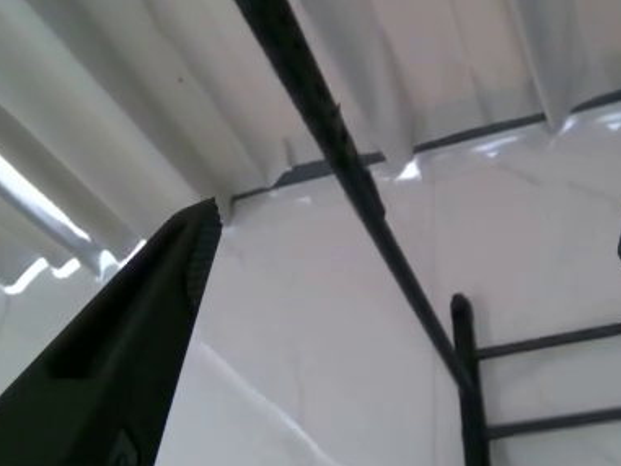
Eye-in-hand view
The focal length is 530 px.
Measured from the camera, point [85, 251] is 5ft away.
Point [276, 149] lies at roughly 5ft from the camera.
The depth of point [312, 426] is 3ft.
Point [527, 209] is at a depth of 4ft.
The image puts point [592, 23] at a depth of 4ft.
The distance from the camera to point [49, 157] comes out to 5ft.
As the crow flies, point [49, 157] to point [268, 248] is 2ft.
